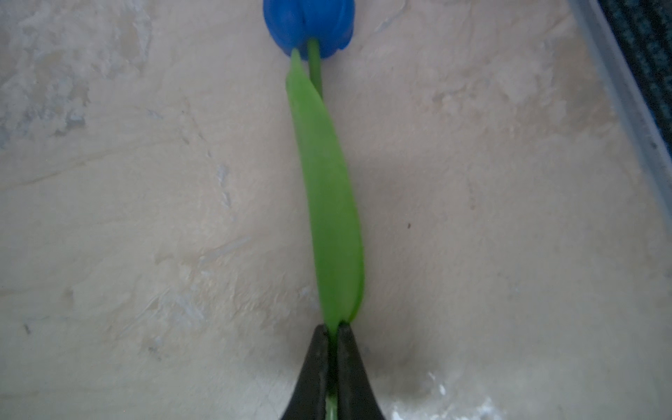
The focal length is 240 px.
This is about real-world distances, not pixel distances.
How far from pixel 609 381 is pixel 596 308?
0.084 ft

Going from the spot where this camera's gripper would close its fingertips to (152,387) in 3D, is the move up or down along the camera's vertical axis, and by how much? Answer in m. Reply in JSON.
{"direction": "down", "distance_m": 0.024}

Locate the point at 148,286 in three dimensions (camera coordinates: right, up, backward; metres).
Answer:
(-0.083, -0.034, -0.108)

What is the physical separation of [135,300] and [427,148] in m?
0.145

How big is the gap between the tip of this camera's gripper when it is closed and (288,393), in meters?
0.029

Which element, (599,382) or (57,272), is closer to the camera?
(599,382)

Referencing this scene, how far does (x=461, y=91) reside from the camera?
10.3 cm

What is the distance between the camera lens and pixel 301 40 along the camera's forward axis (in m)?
0.096

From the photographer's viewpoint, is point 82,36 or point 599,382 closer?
point 599,382

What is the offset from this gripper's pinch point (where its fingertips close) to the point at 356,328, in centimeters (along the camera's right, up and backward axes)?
(1.1, 0.3, -0.4)

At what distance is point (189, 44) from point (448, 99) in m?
0.123

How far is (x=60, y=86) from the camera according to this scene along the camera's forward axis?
0.390 ft

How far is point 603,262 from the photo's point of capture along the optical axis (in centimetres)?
9.4

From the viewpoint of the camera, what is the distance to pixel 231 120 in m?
0.109

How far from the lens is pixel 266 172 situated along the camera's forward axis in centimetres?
10.6

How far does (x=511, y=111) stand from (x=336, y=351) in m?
0.116

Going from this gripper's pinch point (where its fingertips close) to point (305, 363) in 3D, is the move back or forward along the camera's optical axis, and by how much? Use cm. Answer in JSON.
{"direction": "back", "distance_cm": 2.1}

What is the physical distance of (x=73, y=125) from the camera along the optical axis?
0.382ft

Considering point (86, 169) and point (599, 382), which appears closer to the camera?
point (599, 382)

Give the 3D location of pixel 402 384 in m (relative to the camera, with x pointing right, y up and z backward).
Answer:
(0.028, -0.067, -0.096)

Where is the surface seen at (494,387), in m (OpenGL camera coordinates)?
(0.064, -0.067, -0.093)

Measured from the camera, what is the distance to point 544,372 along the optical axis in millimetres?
93

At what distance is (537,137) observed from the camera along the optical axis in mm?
99

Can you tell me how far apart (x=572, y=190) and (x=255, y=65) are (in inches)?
5.73

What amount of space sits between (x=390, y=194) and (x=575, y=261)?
0.253 feet
